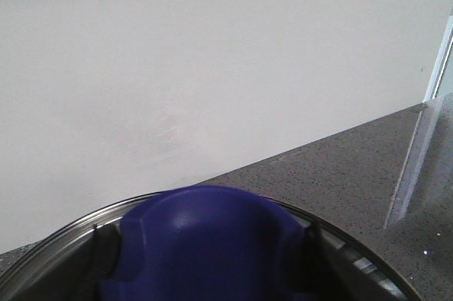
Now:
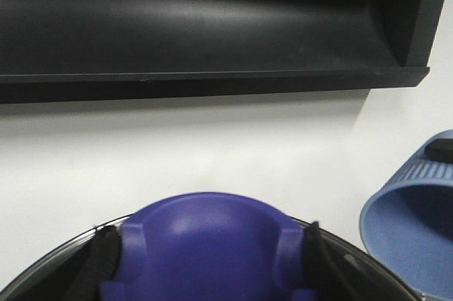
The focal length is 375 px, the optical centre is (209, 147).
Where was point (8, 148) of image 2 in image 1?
out of view
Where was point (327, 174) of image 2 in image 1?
[216, 33]
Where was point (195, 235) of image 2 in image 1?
moved
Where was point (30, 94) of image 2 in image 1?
out of view
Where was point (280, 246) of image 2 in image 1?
moved
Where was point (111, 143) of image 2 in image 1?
out of view
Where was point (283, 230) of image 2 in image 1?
moved
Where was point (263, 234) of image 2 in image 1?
moved
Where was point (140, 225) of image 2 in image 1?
moved
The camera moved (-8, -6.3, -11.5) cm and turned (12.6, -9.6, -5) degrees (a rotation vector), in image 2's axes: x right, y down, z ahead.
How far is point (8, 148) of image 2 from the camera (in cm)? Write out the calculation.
Same point in image 1: out of view, so can't triangulate
Depth by eye ~ 34.9 cm
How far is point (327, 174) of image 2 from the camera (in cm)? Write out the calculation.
Same point in image 1: (216, 33)
Lens distortion: small
With the camera's turn undone = (216, 33) rotated by (-12.6, 9.6, 5) degrees = (284, 121)
Disparity in y = 121 - 174 = -53 px
Pixels from centre = 121 - 147 = -26 px
Depth = (focal length * move down - pixels from centre * move ahead) / disparity = (375 * (-6.3) - (-26) * (-11.5)) / (-53) = (-2362.5 - 299) / (-53) = -2661.5 / (-53) = 50.2 cm
